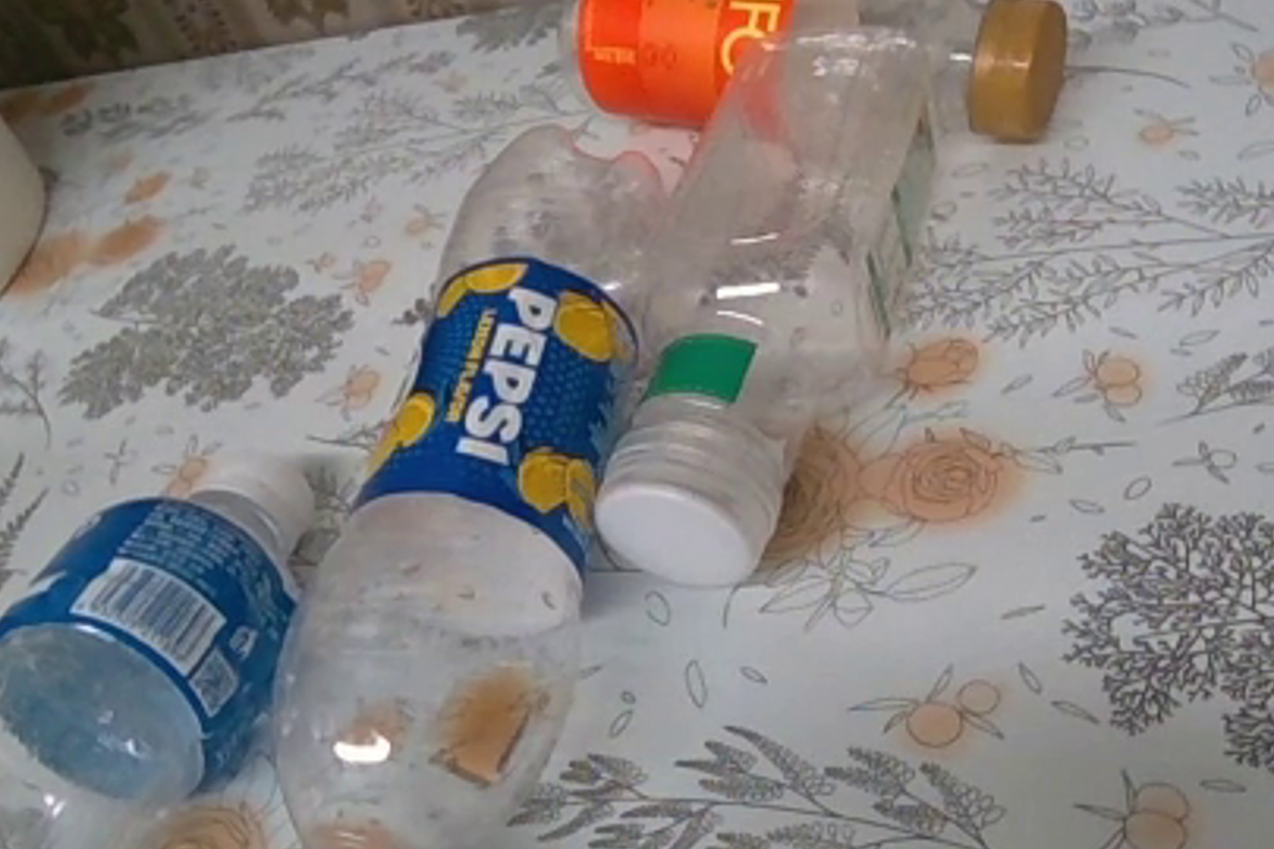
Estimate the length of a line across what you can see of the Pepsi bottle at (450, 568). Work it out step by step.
Physical size ~ 5.4 cm
Edges: (338, 533), (578, 608)
Size in pixels = sqrt((578 - 338)**2 + (608 - 533)**2) = 251 px
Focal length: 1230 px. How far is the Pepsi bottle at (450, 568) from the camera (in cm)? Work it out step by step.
Depth = focal length * physical size / size in pixels = 1230 * 5.4 / 251 = 26.5 cm
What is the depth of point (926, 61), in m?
0.342
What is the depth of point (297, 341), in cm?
42.5
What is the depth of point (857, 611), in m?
0.285
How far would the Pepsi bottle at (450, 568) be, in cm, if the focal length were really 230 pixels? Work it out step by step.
Depth = focal length * physical size / size in pixels = 230 * 5.4 / 251 = 4.9 cm
